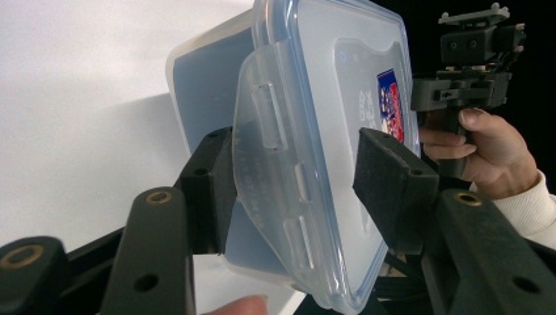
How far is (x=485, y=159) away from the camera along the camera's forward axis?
300 mm

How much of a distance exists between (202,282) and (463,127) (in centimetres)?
25.3

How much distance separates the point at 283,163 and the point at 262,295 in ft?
0.339

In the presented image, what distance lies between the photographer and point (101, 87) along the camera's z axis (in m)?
0.129

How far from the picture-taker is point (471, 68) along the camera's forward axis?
0.894ft

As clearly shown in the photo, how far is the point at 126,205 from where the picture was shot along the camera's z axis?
0.407 feet

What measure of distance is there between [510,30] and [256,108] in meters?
0.288

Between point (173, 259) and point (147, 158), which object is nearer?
point (173, 259)

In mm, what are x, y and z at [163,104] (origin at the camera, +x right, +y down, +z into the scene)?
(-60, -28, 150)

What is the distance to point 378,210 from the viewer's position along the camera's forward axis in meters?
0.089

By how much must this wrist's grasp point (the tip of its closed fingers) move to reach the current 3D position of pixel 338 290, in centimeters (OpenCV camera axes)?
(1.0, 3.7, -1.9)

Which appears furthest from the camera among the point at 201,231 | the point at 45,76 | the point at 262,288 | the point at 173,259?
the point at 262,288

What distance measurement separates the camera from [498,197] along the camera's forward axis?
0.323m

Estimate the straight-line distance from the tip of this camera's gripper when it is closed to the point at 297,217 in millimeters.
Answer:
27

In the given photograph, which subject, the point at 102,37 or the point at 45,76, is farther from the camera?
the point at 102,37

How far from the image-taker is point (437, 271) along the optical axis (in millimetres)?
67

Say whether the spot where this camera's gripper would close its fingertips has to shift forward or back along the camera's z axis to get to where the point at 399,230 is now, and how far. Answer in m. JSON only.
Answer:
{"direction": "back", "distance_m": 0.035}

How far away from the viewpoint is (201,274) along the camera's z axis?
0.140m

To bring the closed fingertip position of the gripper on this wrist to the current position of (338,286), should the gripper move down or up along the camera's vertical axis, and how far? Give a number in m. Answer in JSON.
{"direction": "down", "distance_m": 0.036}

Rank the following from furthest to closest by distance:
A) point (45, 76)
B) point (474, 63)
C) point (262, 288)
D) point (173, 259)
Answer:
point (474, 63) > point (262, 288) > point (45, 76) > point (173, 259)

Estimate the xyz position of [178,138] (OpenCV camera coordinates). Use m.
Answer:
(-0.052, -0.010, 0.152)

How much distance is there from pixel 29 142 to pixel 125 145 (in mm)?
34

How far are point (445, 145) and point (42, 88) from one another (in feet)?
1.058

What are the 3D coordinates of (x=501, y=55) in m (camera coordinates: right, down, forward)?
(0.216, -0.097, 0.270)

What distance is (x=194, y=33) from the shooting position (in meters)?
0.180

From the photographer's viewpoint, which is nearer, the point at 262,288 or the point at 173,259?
the point at 173,259

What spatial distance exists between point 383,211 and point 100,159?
0.375 ft
